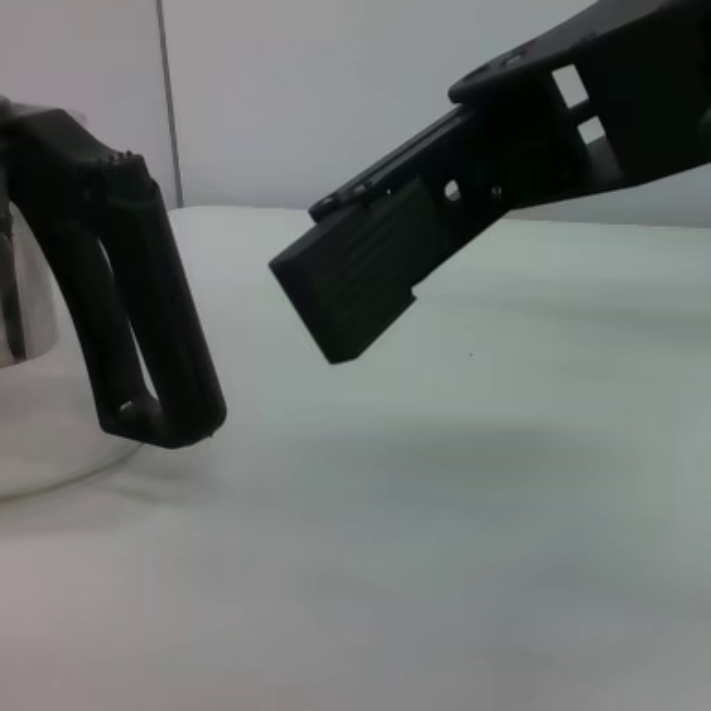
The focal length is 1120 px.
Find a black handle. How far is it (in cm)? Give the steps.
Pixel: (89, 203)
Edges: (52, 111), (184, 444)
Size in the image = √((184 - 52)² + (444 - 111)²) = 358 px
Actual size ≈ 10.8 cm
Distance = focal length × actual size / size in the image = 1120 × 10.8 / 358 = 33.8 cm
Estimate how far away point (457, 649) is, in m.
0.288
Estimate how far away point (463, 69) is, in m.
0.716
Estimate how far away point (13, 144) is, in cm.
33.6
